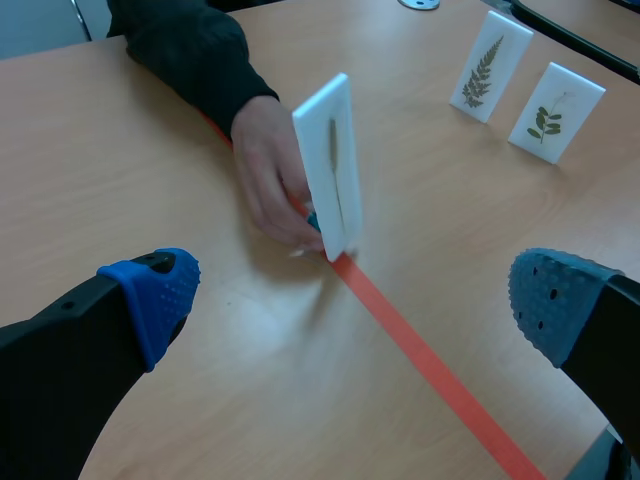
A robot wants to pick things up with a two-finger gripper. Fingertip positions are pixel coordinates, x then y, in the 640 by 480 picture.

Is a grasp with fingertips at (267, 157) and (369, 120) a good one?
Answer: Yes

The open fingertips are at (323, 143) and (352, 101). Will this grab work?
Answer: No

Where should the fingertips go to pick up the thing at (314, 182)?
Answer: [[289, 132], [364, 141]]

